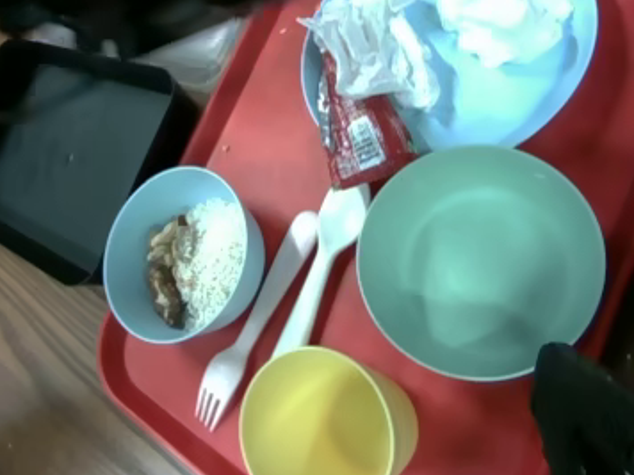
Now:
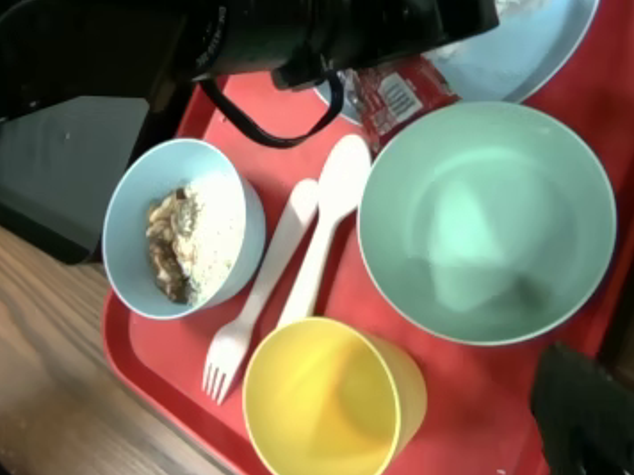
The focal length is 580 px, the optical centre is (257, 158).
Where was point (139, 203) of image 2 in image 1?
[141, 228]
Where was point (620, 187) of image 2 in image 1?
[610, 234]
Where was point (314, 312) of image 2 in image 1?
[309, 342]
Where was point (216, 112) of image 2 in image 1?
[220, 141]
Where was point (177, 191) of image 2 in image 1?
[179, 217]
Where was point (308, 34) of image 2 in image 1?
moved
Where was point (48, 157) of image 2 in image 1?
[51, 177]
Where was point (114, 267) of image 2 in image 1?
[114, 289]
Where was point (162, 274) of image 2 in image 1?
[161, 299]
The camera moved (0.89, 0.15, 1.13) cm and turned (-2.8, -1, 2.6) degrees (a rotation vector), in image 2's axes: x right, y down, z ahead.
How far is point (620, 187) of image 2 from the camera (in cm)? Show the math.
Match in image 1: (610, 234)
Lens distortion: small
With the camera's turn undone = (610, 234) rotated by (2.8, 1, -2.6) degrees = (625, 190)
Shift in x = 625 - 620 = 5 px, too small to triangulate
Depth by eye ~ 29.0 cm
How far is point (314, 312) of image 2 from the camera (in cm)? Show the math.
Match in image 1: (309, 342)
Lens distortion: small
With the camera's turn undone = (309, 342) rotated by (2.8, 1, -2.6) degrees = (326, 309)
Shift in x = 326 - 314 = 12 px
Pixels from centre = 326 - 257 = 69 px
Depth = (focal length * move right - pixels from centre * move ahead) / shift = (580 * 0.89 - 69 * 1.13) / 12 = (516.2 - 77.97) / 12 = 438.23 / 12 = 36.5 cm
